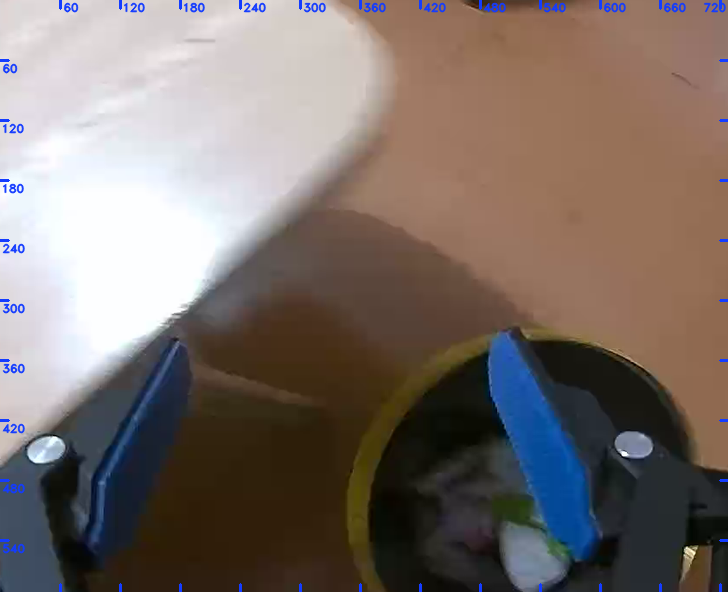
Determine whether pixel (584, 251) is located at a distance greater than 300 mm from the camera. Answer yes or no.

Yes.

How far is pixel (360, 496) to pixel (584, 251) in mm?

488

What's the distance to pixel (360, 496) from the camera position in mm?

340

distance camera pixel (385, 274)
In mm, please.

705

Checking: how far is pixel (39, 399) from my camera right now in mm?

194

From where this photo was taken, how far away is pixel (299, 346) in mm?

677

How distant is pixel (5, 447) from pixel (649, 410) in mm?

398

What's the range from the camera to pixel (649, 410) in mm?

349

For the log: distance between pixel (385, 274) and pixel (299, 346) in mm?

147

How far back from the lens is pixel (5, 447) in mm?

186

